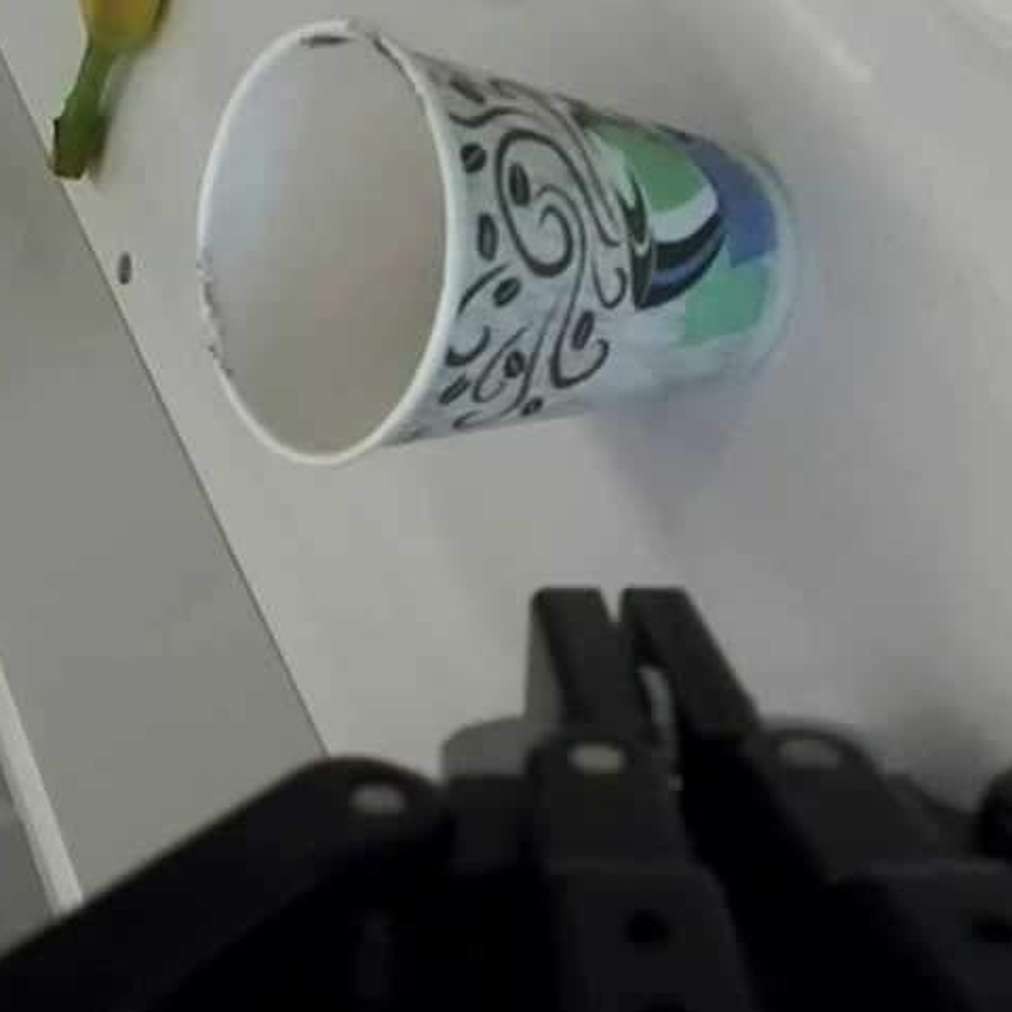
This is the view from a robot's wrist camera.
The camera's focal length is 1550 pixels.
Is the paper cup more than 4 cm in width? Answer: Yes
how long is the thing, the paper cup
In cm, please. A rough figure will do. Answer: Best guess, 12 cm.
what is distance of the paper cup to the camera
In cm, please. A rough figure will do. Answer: 28 cm from the camera.
